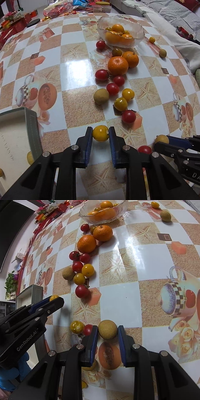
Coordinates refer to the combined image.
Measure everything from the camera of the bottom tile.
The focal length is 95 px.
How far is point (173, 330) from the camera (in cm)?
10.6
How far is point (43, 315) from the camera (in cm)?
10.2
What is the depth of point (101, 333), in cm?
11.5
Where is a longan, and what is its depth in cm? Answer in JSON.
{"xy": [107, 329], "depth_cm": 11.1}
